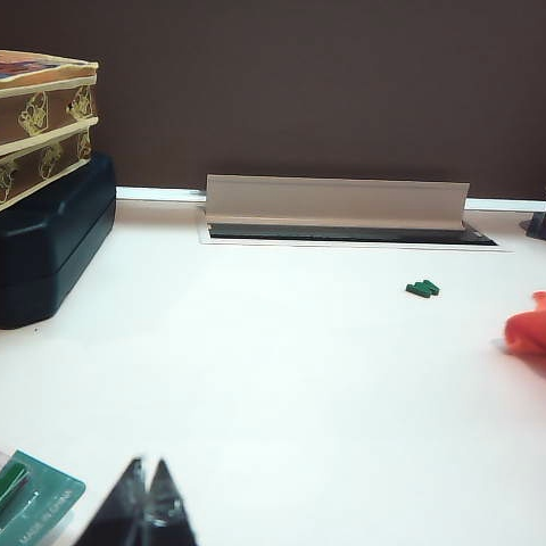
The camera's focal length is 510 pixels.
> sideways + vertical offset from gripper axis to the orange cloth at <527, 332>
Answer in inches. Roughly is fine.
Right: 11 inches, down: 7 inches
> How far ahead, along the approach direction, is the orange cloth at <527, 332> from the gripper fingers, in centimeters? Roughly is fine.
29 centimeters
